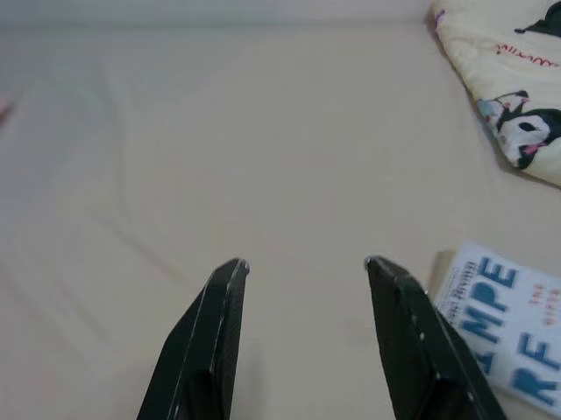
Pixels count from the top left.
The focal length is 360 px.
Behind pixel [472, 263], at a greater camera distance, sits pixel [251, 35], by 41.0 centimetres.
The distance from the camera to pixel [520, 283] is 39.5 centimetres.
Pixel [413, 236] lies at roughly 46.6 centimetres from the camera.
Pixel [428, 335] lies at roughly 7.3 centimetres from the camera.
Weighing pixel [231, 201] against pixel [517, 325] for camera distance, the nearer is pixel [517, 325].
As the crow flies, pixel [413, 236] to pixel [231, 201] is 24.8 centimetres.
